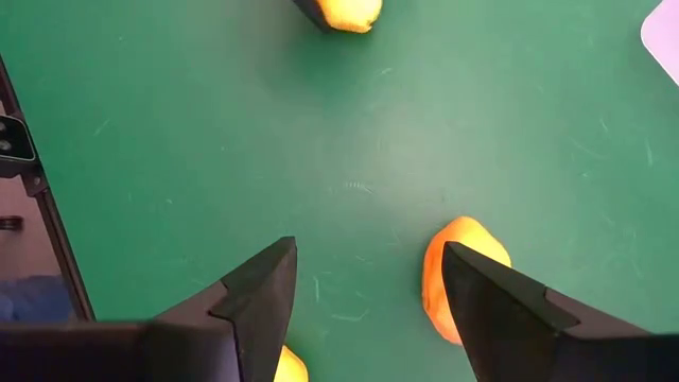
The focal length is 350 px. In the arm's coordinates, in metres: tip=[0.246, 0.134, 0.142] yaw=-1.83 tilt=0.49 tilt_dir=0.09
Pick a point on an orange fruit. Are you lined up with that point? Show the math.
Orange fruit: at (465, 231)
Going straight down, the gripper lands at: (392, 237)
Error right in the picture ≈ 0.045 m
Error up in the picture ≈ 0.005 m
Picture right, in the arm's axes = (cos(yaw), sin(yaw)) = (cos(-1.83), sin(-1.83)) = (-0.256, -0.967)
Picture up, in the arm's axes = (-sin(yaw), cos(yaw)) = (0.967, -0.256)
Move = error right × picture right + error up × picture up = 0.045 × (-0.256, -0.967) + 0.005 × (0.967, -0.256) = (-0.007, -0.045) m
Target = tip + move = (0.246, 0.134) + (-0.007, -0.045) = (0.239, 0.089) m
Distance to move = √((-0.007)² + (-0.045)²) = 0.046 m
Lined up (within 0.02 m)? 0.046 ≥ 0.02, so no
